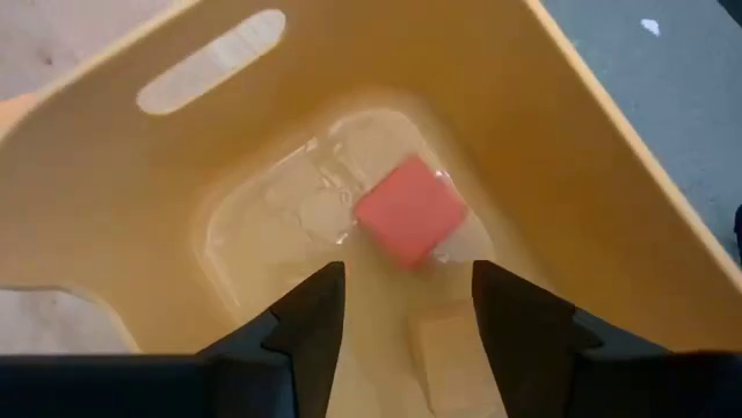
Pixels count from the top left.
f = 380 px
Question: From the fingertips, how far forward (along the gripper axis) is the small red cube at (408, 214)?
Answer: 23 mm forward.

